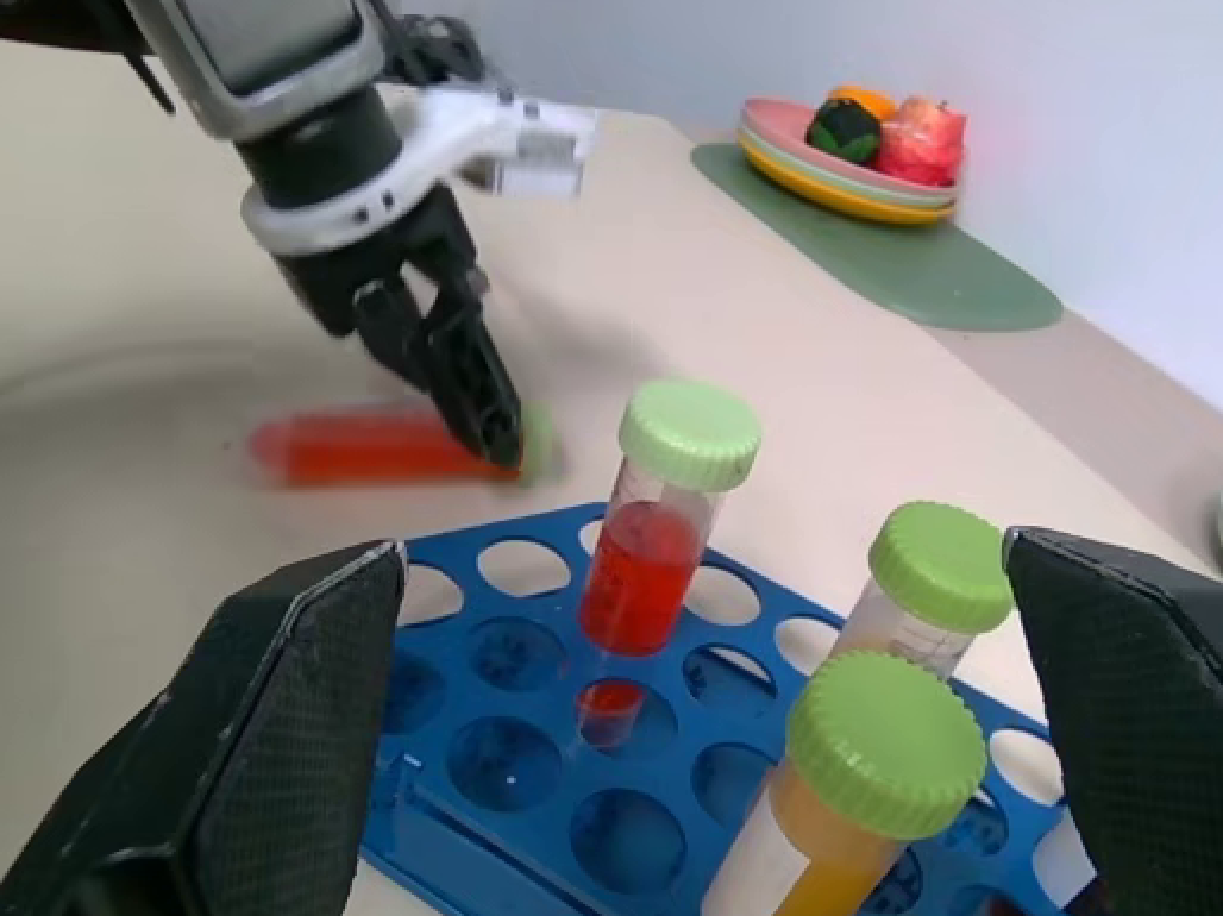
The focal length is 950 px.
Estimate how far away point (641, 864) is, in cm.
22.3
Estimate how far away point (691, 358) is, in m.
0.51
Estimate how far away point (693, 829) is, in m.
0.23
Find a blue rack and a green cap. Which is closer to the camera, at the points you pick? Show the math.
Blue rack: at (572, 852), depth ≈ 21.4 cm
Green cap: at (883, 741), depth ≈ 16.6 cm
Depths: 16.6 < 21.4
Closer: green cap
